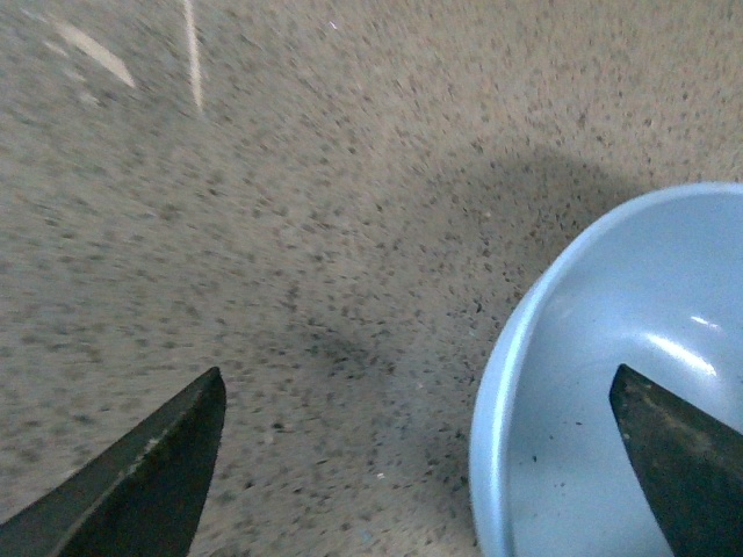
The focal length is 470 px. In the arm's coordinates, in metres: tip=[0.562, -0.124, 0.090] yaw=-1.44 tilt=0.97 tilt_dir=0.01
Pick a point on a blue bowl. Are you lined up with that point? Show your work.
Blue bowl: at (643, 295)
Where the gripper would land if lowered straight down: (377, 410)
Error right in the image ≈ 0.076 m
Error up in the image ≈ 0.033 m
Image right, in the arm's axes = (cos(yaw), sin(yaw)) = (cos(-1.44), sin(-1.44)) = (0.130, -0.991)
Image up, in the arm's axes = (-sin(yaw), cos(yaw)) = (0.991, 0.130)
Move = error right × image right + error up × image up = 0.076 × (0.130, -0.991) + 0.033 × (0.991, 0.130) = (0.043, -0.071) m
New position = tip + move = (0.562, -0.124) + (0.043, -0.071) = (0.605, -0.195) m
Distance to move = √(0.043² + (-0.071)²) = 0.083 m
Lined up (within 0.02 m)? 0.083 ≥ 0.02, so no
